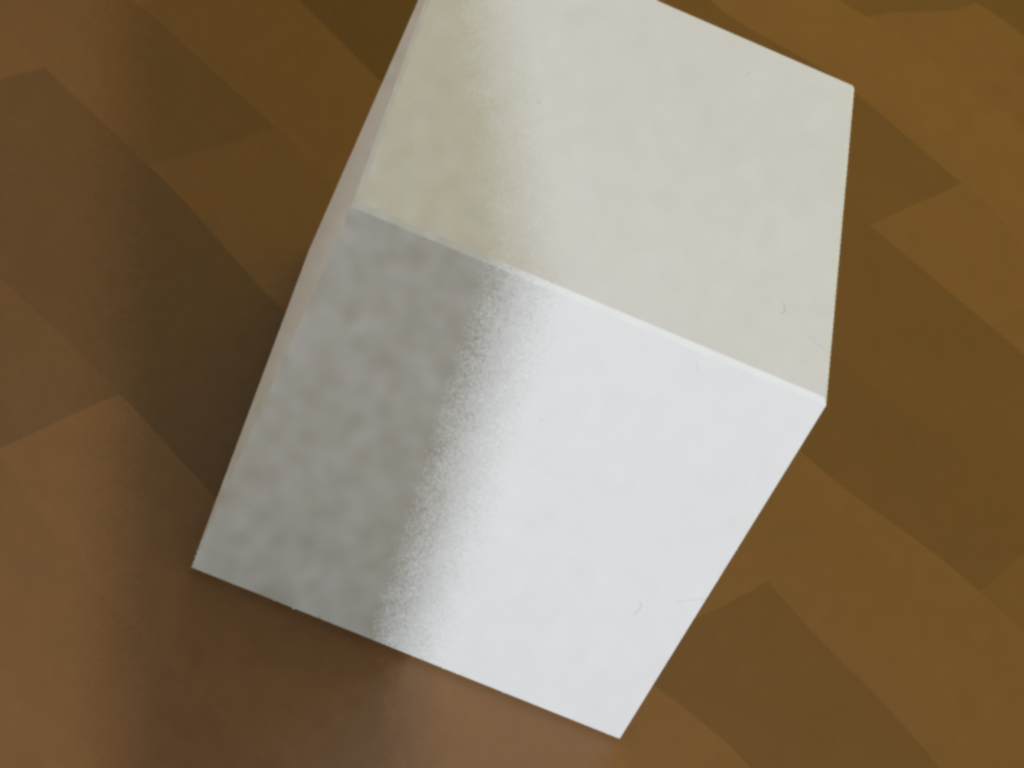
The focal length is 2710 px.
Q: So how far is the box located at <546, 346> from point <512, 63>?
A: 2.5 inches.
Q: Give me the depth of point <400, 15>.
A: 25.6 inches.
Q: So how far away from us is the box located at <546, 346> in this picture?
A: 17.5 inches.
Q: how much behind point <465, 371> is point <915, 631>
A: 4.0 inches.
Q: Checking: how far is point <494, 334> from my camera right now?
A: 17.5 inches.
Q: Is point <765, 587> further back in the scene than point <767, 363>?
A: Yes.
